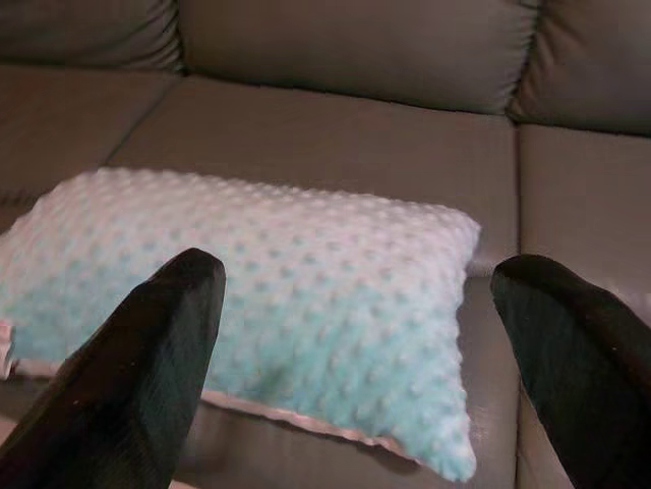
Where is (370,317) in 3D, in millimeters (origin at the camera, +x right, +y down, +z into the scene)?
(31, 56, 299)

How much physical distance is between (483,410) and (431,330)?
13.7 centimetres

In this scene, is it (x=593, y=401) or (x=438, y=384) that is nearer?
(x=593, y=401)

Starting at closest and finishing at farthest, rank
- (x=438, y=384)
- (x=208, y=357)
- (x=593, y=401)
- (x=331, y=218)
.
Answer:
(x=593, y=401)
(x=208, y=357)
(x=438, y=384)
(x=331, y=218)

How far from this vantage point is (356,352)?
29.4cm

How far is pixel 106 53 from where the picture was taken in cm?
82.0

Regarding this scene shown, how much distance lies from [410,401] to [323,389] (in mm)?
62

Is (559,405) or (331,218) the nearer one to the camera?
(559,405)

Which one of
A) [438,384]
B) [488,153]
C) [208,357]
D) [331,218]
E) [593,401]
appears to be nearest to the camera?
[593,401]

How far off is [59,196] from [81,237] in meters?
0.076

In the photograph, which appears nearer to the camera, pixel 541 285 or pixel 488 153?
pixel 541 285

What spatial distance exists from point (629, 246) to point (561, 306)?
0.516 m

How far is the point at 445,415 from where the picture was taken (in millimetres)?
276

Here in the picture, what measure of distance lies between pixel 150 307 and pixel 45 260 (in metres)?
0.329

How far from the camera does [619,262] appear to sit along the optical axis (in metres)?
0.475

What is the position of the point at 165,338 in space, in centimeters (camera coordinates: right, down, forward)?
(-2.6, 1.6, 6.7)

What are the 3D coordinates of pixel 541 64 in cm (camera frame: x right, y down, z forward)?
(30.6, -25.0, 59.3)

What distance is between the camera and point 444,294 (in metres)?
0.315

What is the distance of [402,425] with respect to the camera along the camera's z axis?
0.914ft

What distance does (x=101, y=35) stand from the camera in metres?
0.807

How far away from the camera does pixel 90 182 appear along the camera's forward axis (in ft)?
1.307

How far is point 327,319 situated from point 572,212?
38.9 centimetres

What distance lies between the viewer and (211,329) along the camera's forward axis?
0.094 metres
